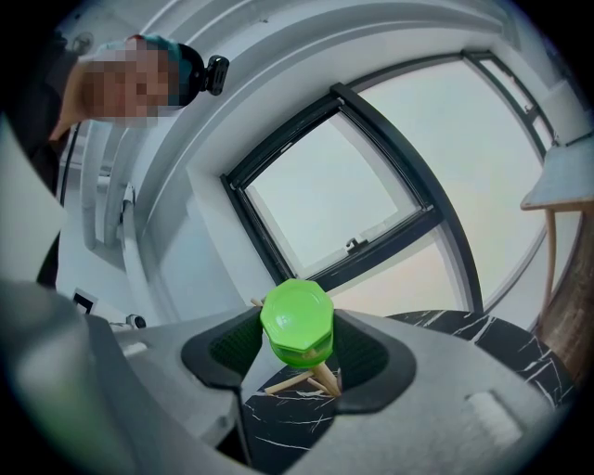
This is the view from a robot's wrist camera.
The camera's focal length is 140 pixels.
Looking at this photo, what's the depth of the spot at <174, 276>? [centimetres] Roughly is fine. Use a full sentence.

From the viewpoint of this photo, the spot at <174, 276> is 70 centimetres away.

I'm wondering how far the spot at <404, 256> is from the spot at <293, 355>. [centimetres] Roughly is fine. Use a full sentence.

The Euclidean distance from the spot at <293, 355> to the spot at <404, 256> measures 76 centimetres.

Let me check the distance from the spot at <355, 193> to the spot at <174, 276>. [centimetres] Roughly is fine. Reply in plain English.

Straight-line distance, the spot at <355, 193> to the spot at <174, 276>: 119 centimetres.

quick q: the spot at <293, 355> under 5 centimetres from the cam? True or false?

false

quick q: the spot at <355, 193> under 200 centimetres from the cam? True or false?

true

